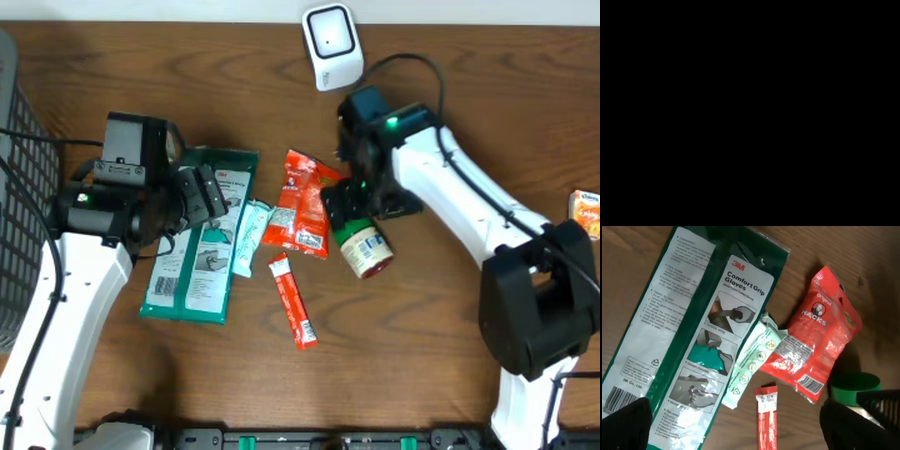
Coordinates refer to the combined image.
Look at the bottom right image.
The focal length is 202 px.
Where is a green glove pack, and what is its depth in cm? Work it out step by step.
Location: (690, 332)
Endpoints: (633, 315), (733, 363)
Apparent span = √((733 − 633)² + (363 − 315)²) = 111 px
Real span ≈ 12.6 cm
Distance = focal length × real span / apparent span = 202 × 12.6 / 111 = 22.9 cm
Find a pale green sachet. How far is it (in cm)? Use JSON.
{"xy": [753, 362], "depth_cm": 25.5}
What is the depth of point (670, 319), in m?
0.230
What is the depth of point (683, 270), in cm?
23.2
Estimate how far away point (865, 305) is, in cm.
33.2
